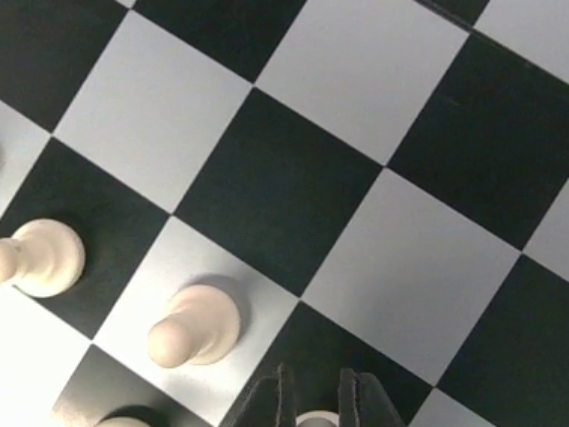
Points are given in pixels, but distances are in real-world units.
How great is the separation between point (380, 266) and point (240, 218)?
3.0 cm

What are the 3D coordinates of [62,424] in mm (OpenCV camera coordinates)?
(-46, 44, 124)

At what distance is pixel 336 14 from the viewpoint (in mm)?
119

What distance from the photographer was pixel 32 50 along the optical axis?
12.6 centimetres

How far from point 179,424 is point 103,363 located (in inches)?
0.80

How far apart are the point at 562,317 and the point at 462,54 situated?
0.06 m

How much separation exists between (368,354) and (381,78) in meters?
0.06

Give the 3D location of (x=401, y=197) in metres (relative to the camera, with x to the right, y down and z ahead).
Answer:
(0.023, -0.003, 0.117)

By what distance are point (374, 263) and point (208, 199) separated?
3.6cm

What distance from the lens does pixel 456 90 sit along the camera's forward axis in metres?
0.12

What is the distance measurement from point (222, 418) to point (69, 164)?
0.06m

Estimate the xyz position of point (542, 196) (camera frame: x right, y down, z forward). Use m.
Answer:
(0.050, -0.003, 0.114)

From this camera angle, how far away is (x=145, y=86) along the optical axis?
4.84 inches

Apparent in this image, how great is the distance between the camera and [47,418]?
0.408ft

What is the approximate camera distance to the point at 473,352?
11.5 cm

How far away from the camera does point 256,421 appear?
7.4 centimetres

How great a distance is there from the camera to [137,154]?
0.12m

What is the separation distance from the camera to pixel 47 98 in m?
0.12
